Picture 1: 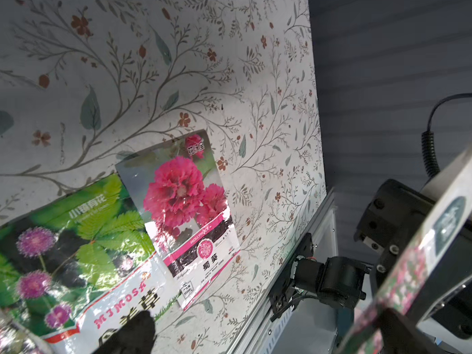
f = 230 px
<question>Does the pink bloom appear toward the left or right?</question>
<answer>left</answer>
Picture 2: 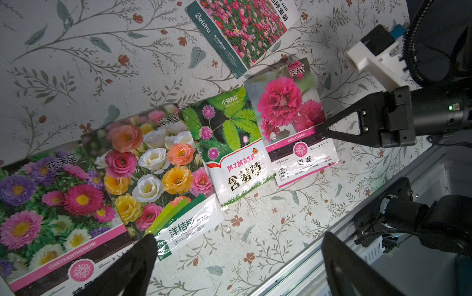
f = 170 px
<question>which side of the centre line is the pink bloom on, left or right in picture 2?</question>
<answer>left</answer>
